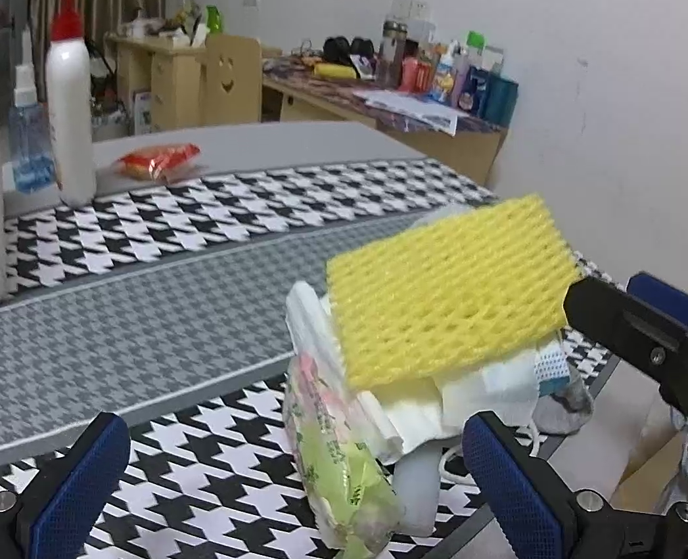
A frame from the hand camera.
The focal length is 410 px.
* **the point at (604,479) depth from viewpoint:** 185 millimeters
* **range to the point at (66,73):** 227 millimeters
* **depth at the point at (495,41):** 1020 millimeters
